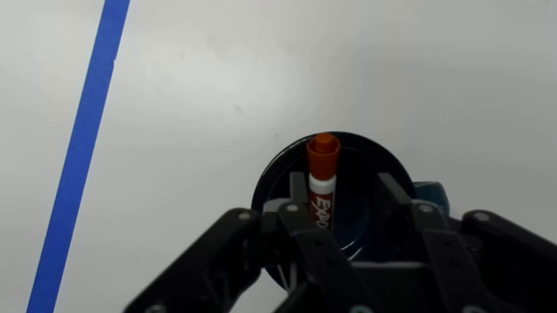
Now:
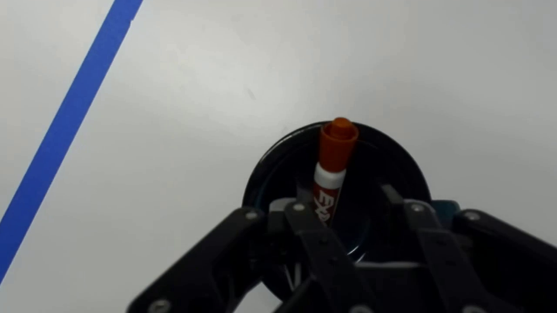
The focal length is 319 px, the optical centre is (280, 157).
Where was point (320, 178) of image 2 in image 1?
[314, 186]
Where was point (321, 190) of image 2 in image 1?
[317, 196]
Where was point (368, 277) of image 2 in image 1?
on the gripper
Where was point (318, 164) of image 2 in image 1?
[310, 175]
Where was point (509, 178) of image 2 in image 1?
[489, 144]
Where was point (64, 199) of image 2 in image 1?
[89, 238]
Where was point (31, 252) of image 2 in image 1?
[71, 290]
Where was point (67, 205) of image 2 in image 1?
[93, 243]
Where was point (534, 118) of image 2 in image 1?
[504, 84]
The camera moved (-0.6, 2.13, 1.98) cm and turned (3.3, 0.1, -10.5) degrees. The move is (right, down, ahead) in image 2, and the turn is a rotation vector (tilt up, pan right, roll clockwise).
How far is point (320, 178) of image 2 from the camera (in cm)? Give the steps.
In image 1: (314, 186)
Lens distortion: small
Corrected for the turn = (314, 186) rotated by (-3.3, -0.1, 10.5) degrees = (306, 210)
Shift in y = 210 − 178 = 32 px
Pixels from centre = 210 − 157 = 53 px
Depth = (focal length × move down − pixels from centre × move ahead) / shift = (319 × 2.13 − 53 × 1.98) / 32 = (679.47 − 104.94) / 32 = 574.53 / 32 = 18.0 cm
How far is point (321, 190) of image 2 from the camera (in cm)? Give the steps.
In image 1: (317, 196)
Lens distortion: small
Corrected for the turn = (317, 196) rotated by (-3.3, -0.1, 10.5) degrees = (307, 221)
Shift in y = 221 − 190 = 31 px
Pixels from centre = 221 − 157 = 64 px
Depth = (focal length × move down − pixels from centre × move ahead) / shift = (319 × 2.13 − 64 × 1.98) / 31 = (679.47 − 126.72) / 31 = 552.75 / 31 = 17.8 cm
